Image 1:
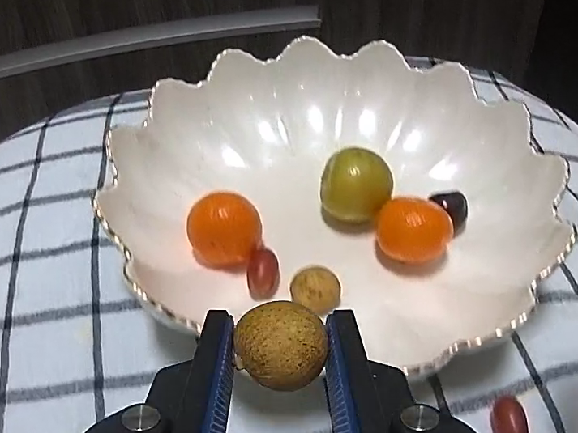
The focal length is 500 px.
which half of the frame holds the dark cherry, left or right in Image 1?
Right.
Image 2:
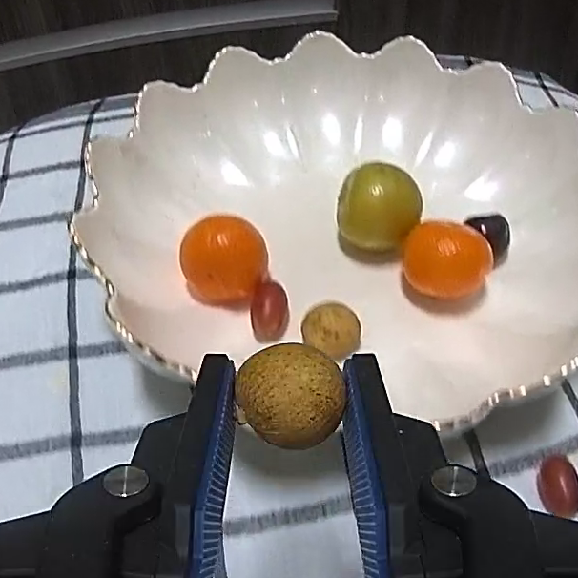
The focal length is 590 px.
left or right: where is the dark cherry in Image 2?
Right.
